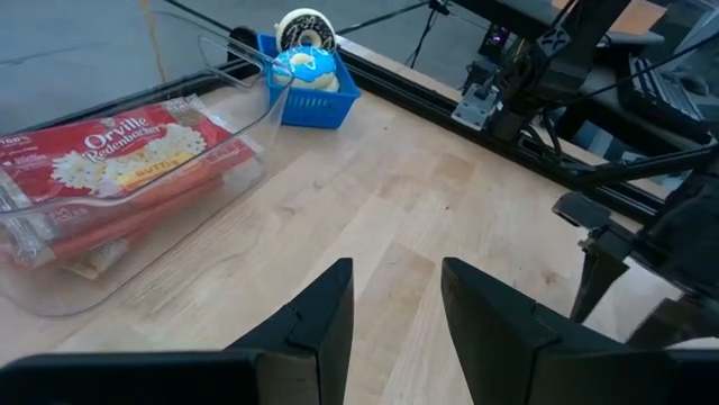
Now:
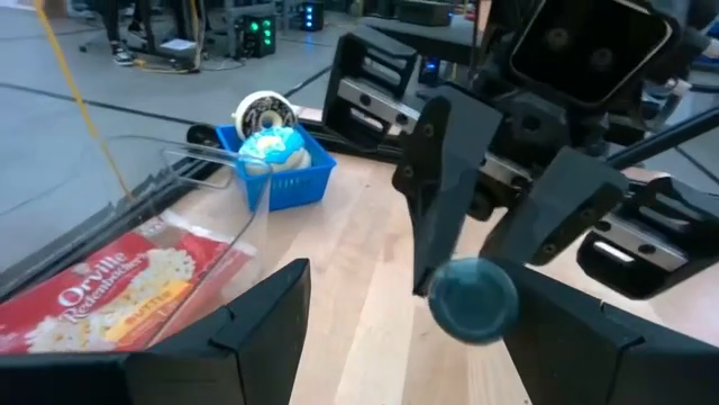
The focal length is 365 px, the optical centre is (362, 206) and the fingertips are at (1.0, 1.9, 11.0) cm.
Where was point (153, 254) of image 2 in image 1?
[171, 127]
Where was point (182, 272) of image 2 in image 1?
[193, 149]
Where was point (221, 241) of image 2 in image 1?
[234, 133]
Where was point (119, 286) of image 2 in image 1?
[137, 144]
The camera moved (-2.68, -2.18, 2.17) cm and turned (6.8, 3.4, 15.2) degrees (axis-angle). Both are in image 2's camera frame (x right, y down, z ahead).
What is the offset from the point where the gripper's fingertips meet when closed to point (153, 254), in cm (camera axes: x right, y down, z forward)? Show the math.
Match in image 1: (171, 127)
Lens distortion: small
With the camera's turn undone = (171, 127) rotated by (-6.8, -3.4, -15.2) degrees = (136, 226)
Parallax in y = 226 - 254 = -28 px
Pixels from centre = 226 - 206 = 20 px
Depth = (focal length · move down - pixels from centre · move ahead) / parallax = (365 · (-2.18) - 20 · 2.17) / (-28) = (-795.7 - 43.4) / (-28) = -839.1 / (-28) = 30.0 cm
Right of the camera ≈ -17.4 cm
Down from the camera ≈ 4.0 cm
Offset = (right, down, depth) - fingertips = (-17.4, 4.0, 30.0) - (1.0, 1.9, 11.0) = (-18.4, 2.1, 19.0) cm
Between the fingers? no
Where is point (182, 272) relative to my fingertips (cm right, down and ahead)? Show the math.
Match in image 1: (193, 149)
Lens distortion: small
With the camera's turn undone = (193, 149) rotated by (-6.8, -3.4, -15.2) degrees = (163, 241)
Parallax in y = 241 - 272 = -31 px
Pixels from centre = 241 - 206 = 35 px
Depth = (focal length · move down - pixels from centre · move ahead) / parallax = (365 · (-2.18) - 35 · 2.17) / (-31) = (-795.7 - 75.95) / (-31) = -871.65 / (-31) = 28.1 cm
Right of the camera ≈ -14.0 cm
Down from the camera ≈ 5.2 cm
Offset = (right, down, depth) - fingertips = (-14.0, 5.2, 28.1) - (1.0, 1.9, 11.0) = (-15.0, 3.3, 17.1) cm
Between the fingers? no
